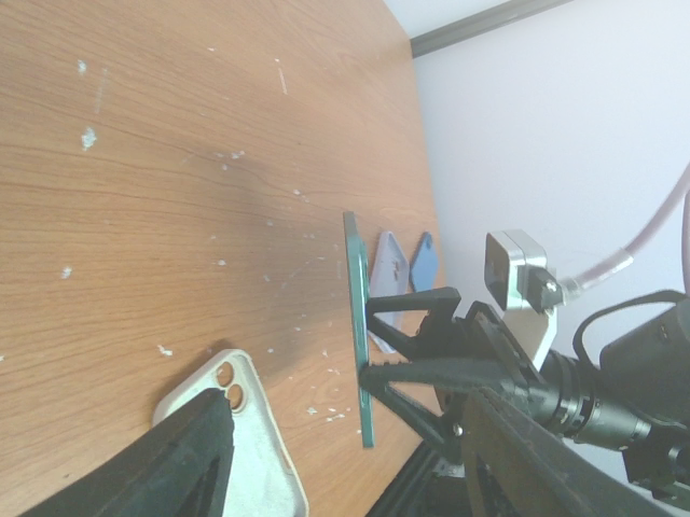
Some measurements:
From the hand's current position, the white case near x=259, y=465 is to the left.
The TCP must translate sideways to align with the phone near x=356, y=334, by 6 mm right.
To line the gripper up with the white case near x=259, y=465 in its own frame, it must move 179 mm down.
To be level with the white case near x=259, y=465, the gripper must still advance 131 mm.
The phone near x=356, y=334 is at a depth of 245 mm.
